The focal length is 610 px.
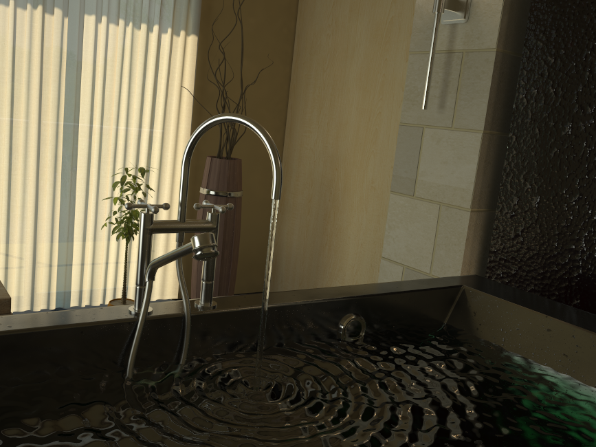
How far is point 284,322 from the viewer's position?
155 centimetres

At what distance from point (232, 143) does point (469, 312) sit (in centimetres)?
162

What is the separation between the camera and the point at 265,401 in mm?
1265

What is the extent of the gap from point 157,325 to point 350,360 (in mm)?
479

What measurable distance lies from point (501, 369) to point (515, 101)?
44.3 inches

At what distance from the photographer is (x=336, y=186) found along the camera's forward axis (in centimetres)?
363

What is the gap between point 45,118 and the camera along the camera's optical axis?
315 centimetres

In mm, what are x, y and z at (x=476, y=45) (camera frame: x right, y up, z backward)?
(696, 698, -2406)

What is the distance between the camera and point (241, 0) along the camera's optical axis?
12.1 ft

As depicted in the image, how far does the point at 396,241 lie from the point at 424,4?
1.03 m

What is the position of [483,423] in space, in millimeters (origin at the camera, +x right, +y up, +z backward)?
(379, -410, -1260)

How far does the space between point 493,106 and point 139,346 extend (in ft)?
5.54

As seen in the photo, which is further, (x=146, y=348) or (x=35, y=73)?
(x=35, y=73)

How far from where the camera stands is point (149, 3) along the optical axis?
3.35 meters

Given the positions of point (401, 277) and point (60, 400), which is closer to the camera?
point (60, 400)

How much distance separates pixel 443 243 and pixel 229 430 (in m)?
1.63

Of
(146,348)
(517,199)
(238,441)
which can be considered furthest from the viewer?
(517,199)

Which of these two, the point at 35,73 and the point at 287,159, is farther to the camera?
the point at 287,159

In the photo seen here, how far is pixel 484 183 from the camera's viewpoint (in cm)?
245

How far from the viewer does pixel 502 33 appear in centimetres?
233

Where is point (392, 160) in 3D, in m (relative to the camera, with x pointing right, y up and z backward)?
(0.50, 0.33, -3.25)

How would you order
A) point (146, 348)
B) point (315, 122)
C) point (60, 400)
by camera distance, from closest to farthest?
point (60, 400) → point (146, 348) → point (315, 122)

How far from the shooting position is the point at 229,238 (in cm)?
306
